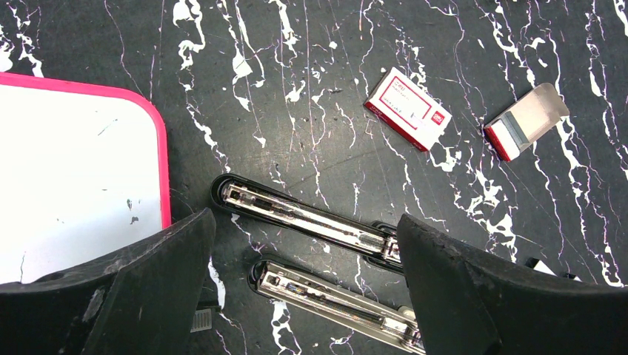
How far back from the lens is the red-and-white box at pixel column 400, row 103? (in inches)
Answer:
It's 10.7 inches away.
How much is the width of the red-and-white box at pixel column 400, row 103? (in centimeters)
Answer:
About 4.1 centimeters across.
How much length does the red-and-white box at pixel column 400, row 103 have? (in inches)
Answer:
Approximately 2.7 inches.
